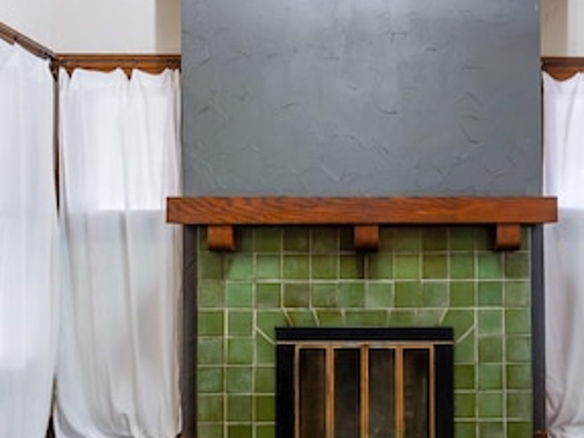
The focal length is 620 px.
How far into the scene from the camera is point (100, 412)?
353 cm

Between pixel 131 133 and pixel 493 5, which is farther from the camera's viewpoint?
pixel 131 133

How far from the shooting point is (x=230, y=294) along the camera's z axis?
313cm

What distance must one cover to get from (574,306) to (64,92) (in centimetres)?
303

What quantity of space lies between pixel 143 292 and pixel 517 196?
2.04 meters

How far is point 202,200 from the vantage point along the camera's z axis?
2974 millimetres

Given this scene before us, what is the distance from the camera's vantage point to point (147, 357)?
3.49m

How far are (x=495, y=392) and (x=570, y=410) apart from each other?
2.16ft

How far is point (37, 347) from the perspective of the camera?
10.6 feet

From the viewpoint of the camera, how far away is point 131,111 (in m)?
3.55

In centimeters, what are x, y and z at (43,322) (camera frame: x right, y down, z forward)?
(-120, 52, 329)

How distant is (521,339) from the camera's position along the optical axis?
2927mm

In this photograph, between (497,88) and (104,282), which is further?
(104,282)

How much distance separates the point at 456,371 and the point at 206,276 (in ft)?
4.34

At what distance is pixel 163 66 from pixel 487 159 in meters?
1.84

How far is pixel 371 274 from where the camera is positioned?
3043 mm

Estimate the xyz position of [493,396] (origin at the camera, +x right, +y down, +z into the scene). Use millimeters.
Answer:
(997, 873, 2921)

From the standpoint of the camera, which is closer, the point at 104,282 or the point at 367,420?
the point at 367,420

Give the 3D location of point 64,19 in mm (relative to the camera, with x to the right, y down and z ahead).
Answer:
(-1216, -1093, 3664)

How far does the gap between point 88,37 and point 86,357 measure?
1745 mm

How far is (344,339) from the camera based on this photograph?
9.89 ft
